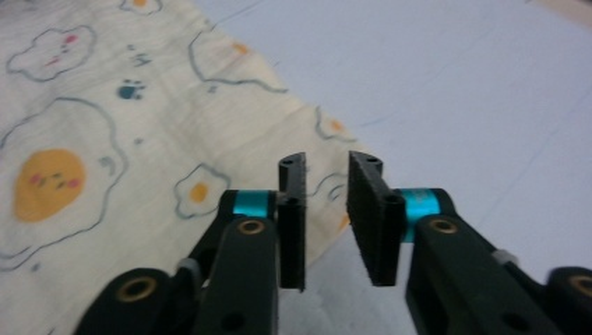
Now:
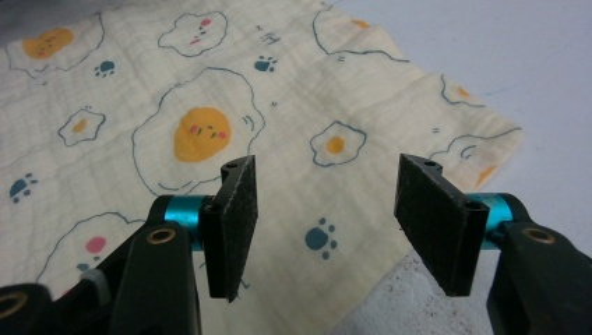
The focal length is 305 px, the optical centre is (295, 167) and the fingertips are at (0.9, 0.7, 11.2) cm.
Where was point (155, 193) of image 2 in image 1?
out of view
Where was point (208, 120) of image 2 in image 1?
[55, 166]
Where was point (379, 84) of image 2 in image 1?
[250, 119]
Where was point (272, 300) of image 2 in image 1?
out of view
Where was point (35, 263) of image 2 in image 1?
out of view
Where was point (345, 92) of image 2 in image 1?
[212, 130]
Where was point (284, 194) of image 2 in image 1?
[141, 252]
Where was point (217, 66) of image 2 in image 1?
[70, 95]
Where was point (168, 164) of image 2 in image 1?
[4, 224]
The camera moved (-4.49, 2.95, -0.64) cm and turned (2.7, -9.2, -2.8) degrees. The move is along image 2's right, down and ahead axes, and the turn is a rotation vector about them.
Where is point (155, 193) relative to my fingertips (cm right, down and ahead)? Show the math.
Same point in image 1: out of view, so can't triangulate
Estimated depth ≈ 15.8 cm
Right of the camera = (x − centre x) × depth ÷ focal length = (155 − 295) × 15.8 ÷ 305 = -7.3 cm
Down from the camera = (y − centre y) × depth ÷ focal length = (193 − 167) × 15.8 ÷ 305 = 1.3 cm
From the fingertips = (right, down, depth) − fingertips = (-7.3, 1.3, 15.8) − (0.9, 0.7, 11.2) = (-8.2, 0.6, 4.6) cm
If I closed now, would that point be between the fingertips? no
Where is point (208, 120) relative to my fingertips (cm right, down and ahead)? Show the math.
Same point in image 1: (55, 166)
Lens distortion: small
Corrected for the turn = (55, 166) rotated by (-2.7, 9.2, 2.8) degrees = (126, 170)
Shift in x = 126 − 208 = -82 px
Pixels from centre = 126 − 295 = -169 px
Depth = (focal length × move right − pixels from centre × move ahead) ÷ shift = (305 × (-4.49) − (-169) × (-0.64)) ÷ (-82) = (-1369.45 − 108.16) ÷ (-82) = -1477.61 ÷ (-82) = 18.0 cm
Right of the camera = (x − centre x) × depth ÷ focal length = (208 − 295) × 18.0 ÷ 305 = -5.1 cm
Down from the camera = (y − centre y) × depth ÷ focal length = (120 − 167) × 18.0 ÷ 305 = -2.8 cm
From the fingertips = (right, down, depth) − fingertips = (-5.1, -2.8, 18.0) − (0.9, 0.7, 11.2) = (-6.0, -3.5, 6.8) cm
If I closed now, would that point be between the fingertips? no
